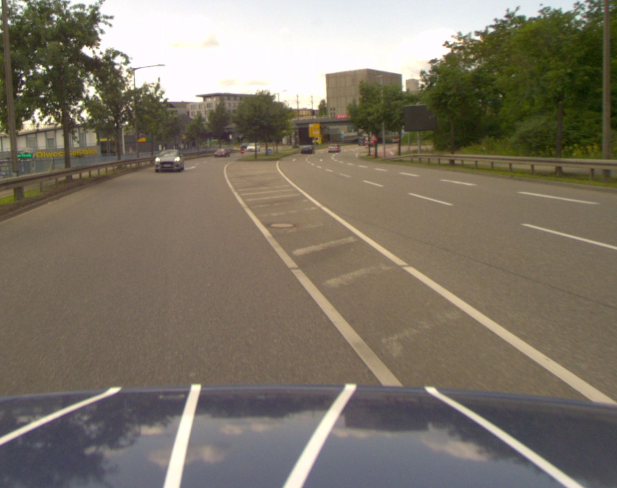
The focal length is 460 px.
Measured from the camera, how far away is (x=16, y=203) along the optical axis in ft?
39.1

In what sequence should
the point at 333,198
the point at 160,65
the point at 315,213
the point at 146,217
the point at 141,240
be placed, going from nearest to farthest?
the point at 141,240 → the point at 146,217 → the point at 315,213 → the point at 333,198 → the point at 160,65

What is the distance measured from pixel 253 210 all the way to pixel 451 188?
31.6ft

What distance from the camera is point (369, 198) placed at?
15.7 meters

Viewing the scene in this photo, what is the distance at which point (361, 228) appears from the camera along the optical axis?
10.2 m

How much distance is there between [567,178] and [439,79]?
13.4 m

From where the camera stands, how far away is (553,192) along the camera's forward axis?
1774cm

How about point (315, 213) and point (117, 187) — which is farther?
point (117, 187)

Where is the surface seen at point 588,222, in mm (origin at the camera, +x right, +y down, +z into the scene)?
(5549, -588, 11233)

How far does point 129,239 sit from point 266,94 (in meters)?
61.2

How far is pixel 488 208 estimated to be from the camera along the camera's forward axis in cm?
1307

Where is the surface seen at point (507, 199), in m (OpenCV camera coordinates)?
(5.72, -1.48, 15.61)

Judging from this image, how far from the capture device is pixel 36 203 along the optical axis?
39.7ft

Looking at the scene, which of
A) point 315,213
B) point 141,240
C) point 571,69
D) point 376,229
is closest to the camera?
point 141,240

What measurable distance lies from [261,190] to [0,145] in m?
49.6

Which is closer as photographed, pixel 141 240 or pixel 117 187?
pixel 141 240

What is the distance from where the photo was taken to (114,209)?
12.2 metres

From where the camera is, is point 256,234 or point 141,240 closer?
point 141,240

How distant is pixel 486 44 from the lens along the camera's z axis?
51595mm

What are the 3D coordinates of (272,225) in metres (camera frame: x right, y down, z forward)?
(-0.86, -0.39, 10.24)

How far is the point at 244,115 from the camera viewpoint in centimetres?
5409

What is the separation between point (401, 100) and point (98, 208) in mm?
35698

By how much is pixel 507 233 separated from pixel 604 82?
1430 cm
